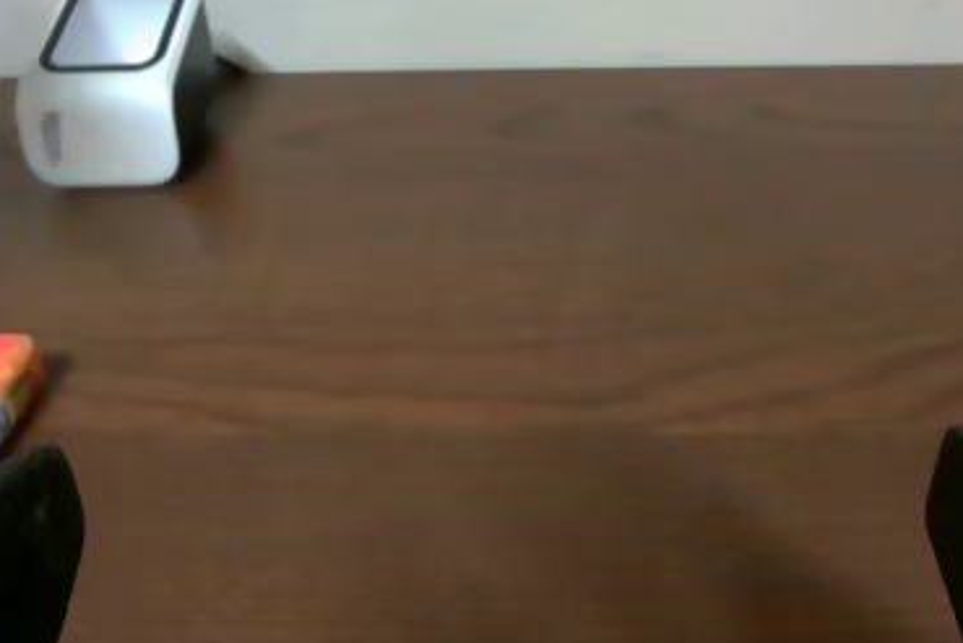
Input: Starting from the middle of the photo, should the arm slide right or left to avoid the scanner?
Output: Right
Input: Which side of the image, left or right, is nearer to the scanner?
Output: Left
